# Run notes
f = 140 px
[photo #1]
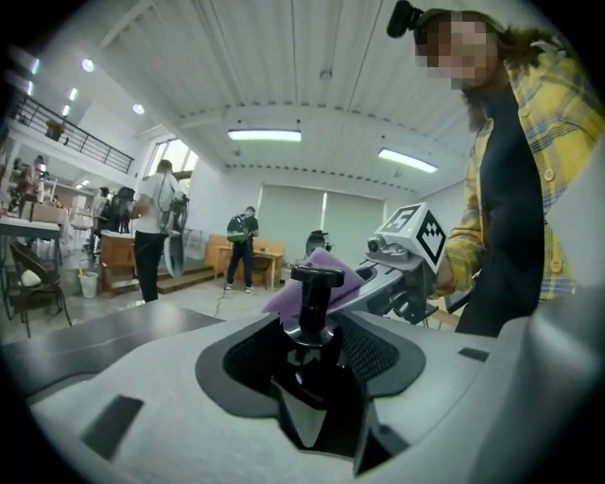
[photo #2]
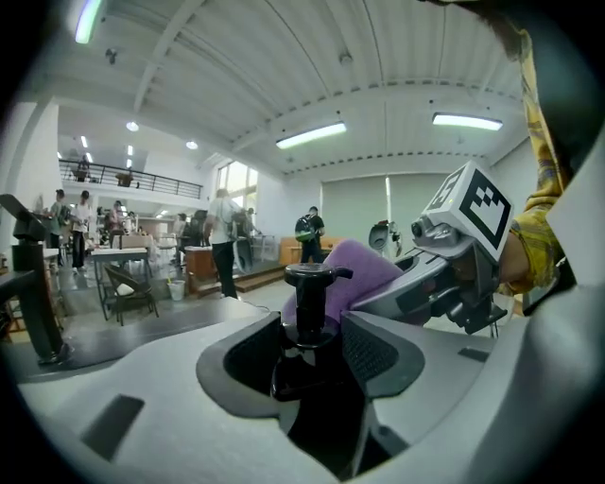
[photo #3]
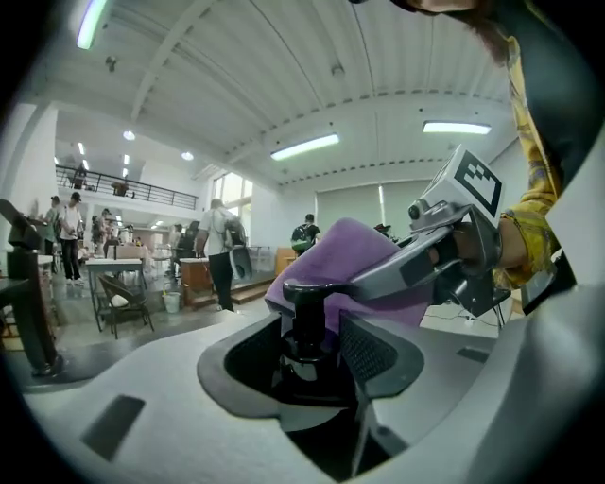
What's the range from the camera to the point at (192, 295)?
1.88 m.

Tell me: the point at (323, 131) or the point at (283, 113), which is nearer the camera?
The point at (283, 113).

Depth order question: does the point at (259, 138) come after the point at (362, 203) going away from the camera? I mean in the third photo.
No.

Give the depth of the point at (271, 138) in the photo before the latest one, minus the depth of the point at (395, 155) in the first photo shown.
0.60 m.

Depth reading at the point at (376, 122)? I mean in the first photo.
1.70 m.

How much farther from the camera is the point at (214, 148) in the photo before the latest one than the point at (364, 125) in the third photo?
0.31 m.

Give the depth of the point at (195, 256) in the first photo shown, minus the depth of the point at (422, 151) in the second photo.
0.66 m.

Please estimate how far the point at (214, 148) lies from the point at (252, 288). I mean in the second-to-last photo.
2.86 m.

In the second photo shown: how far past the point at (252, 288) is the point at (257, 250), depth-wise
1.92 m.

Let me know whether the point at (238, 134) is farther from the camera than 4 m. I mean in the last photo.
No.

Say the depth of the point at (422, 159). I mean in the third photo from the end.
2.19 m.

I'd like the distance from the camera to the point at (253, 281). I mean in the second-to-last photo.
2.63 m.

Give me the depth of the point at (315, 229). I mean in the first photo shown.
3.80 m.

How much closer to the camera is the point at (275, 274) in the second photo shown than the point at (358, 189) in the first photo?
0.60 m.

